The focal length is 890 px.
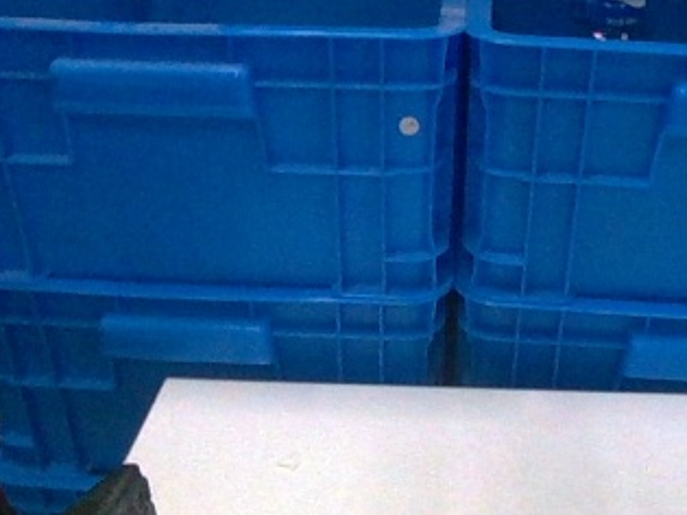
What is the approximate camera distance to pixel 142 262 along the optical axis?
53.7 cm

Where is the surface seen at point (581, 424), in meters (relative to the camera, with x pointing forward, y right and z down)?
(0.499, 0.138, 0.097)

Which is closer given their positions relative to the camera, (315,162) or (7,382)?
(315,162)

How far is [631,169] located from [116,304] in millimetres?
312

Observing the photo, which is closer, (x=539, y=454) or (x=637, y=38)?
(x=539, y=454)

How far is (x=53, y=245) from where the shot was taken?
539mm

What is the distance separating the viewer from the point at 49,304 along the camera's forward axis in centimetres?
55.9

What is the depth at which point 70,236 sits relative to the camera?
21.04 inches

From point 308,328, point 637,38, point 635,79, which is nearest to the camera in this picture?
point 635,79

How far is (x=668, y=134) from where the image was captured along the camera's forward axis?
44.8 centimetres

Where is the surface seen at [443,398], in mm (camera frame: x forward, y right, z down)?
(527, 61, 85)

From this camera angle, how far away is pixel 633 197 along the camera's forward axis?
484mm

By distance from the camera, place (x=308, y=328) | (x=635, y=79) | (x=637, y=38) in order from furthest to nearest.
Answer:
1. (x=637, y=38)
2. (x=308, y=328)
3. (x=635, y=79)

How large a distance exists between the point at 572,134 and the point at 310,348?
20.6 cm

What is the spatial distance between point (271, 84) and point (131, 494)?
0.390 m

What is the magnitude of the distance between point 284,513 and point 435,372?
0.505 feet

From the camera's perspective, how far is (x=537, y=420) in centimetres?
50.5

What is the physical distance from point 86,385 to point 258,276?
144 millimetres

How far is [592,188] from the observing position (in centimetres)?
48.5

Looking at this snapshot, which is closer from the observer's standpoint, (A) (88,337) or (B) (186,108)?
(B) (186,108)

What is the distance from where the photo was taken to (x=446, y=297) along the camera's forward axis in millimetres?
547

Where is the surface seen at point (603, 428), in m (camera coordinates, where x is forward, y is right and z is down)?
(0.494, 0.150, 0.099)

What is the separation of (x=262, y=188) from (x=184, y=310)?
9.8 centimetres
